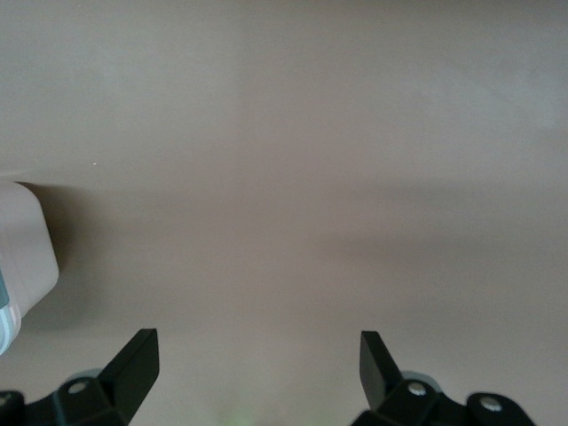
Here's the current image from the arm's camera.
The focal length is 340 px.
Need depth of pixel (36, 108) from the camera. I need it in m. 0.513 m
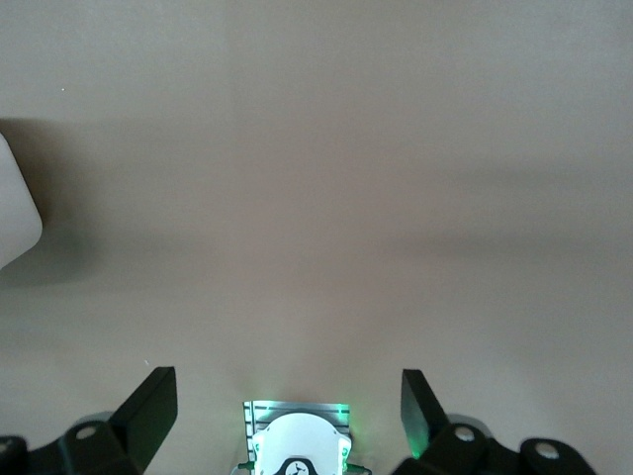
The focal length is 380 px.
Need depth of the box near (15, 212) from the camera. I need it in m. 0.512 m
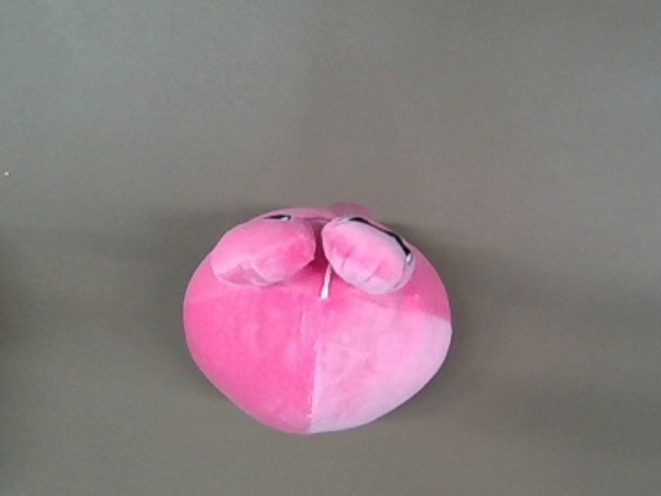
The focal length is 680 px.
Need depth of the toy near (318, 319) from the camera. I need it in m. 0.414 m
